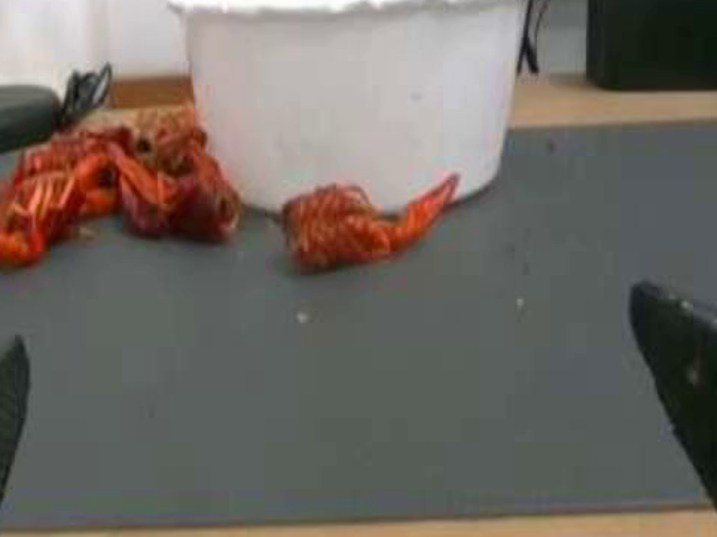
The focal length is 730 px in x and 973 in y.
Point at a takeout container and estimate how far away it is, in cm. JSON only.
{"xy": [366, 79], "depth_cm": 36.1}
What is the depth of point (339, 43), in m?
0.355
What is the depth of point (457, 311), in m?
0.298
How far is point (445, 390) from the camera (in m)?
0.248
